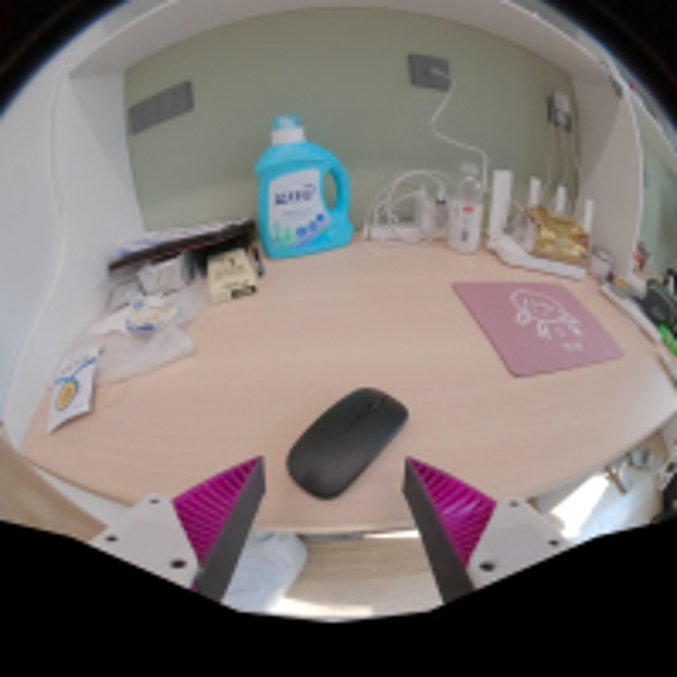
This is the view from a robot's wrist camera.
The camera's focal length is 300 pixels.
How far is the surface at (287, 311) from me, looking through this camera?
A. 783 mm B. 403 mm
B
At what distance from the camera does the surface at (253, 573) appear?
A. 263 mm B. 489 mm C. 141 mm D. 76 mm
B
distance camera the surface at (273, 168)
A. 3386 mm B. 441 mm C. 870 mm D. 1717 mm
B
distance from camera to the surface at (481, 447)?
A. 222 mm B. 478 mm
A
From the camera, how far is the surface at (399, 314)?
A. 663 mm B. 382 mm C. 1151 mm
B
